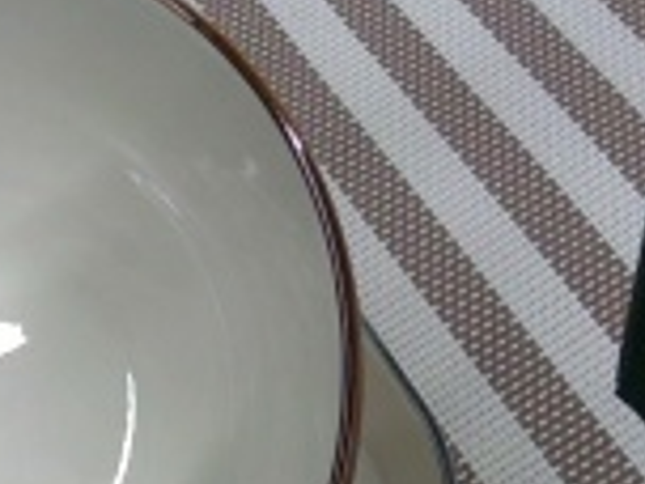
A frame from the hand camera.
**Depth reading at the placemat seen at <638, 36>? Use a full sentence.**
The distance from the camera to the placemat seen at <638, 36> is 0.195 m.

**So how far is the surface at <583, 346> from the placemat seen at <638, 36>? Use a full sentence.**
The surface at <583, 346> and the placemat seen at <638, 36> are 0.068 m apart.

**What's the straight distance from the surface at <27, 392> over to the surface at <112, 409>? Use a full sentence.**
The surface at <27, 392> and the surface at <112, 409> are 0.016 m apart.

**What is the depth value of the surface at <417, 265>? Use a full sentence.**
The image puts the surface at <417, 265> at a depth of 0.175 m.

**Tell me how far it is between the surface at <553, 244> and the surface at <451, 180>. Use a full sentence.**
The straight-line distance between the surface at <553, 244> and the surface at <451, 180> is 0.022 m.

**Estimate how far from the lens the surface at <27, 392> is. Use a full sentence.**
Judging by eye, the surface at <27, 392> is 0.161 m from the camera.

